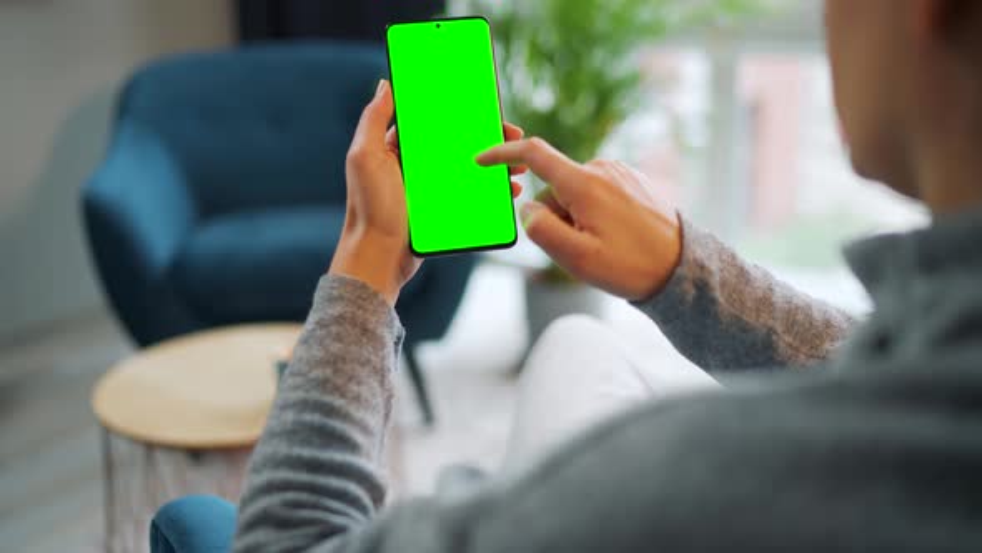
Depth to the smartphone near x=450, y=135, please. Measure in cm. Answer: Roughly 108.1 cm from the viewpoint.
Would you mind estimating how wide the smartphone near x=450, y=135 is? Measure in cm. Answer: About 7.0 cm.
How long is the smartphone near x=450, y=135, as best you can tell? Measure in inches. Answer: Somewhere around 6.1 in.
